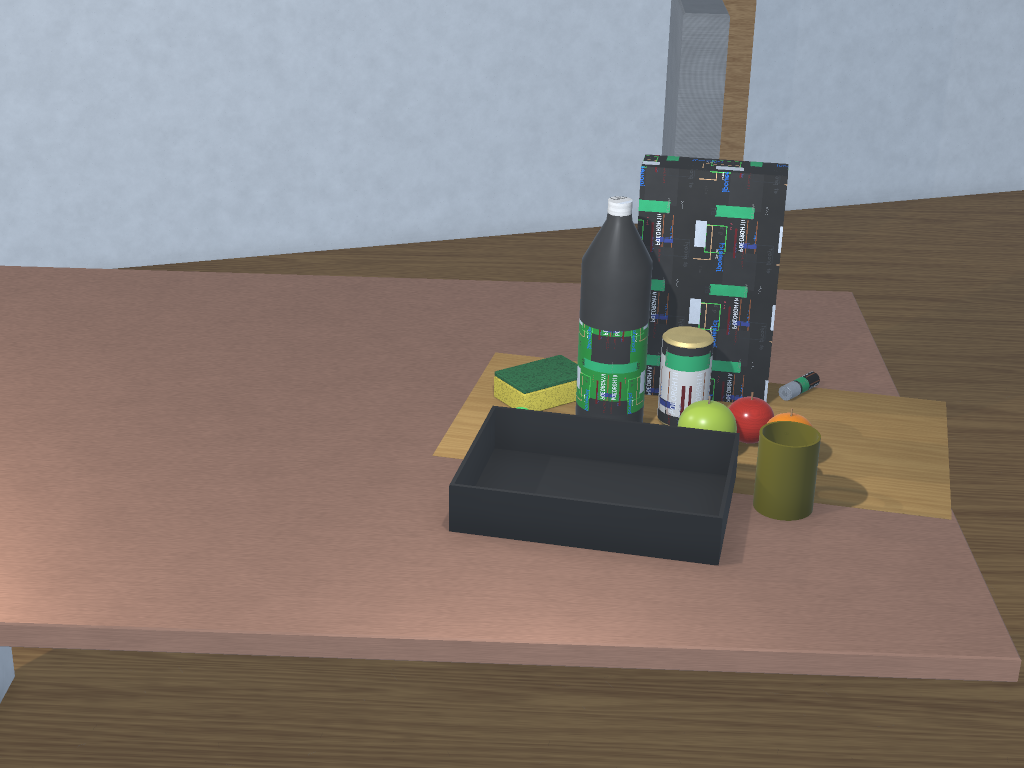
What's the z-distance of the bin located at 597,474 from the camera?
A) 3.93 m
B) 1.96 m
B)
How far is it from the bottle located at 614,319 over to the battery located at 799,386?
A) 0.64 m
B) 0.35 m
B)
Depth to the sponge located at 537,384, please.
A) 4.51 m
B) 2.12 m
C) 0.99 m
B)
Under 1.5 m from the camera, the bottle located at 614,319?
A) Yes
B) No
B)
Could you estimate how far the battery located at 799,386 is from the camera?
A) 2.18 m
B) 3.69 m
A)
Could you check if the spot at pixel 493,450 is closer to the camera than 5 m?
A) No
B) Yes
B)
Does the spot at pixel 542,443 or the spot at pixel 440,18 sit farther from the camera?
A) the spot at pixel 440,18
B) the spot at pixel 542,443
A)
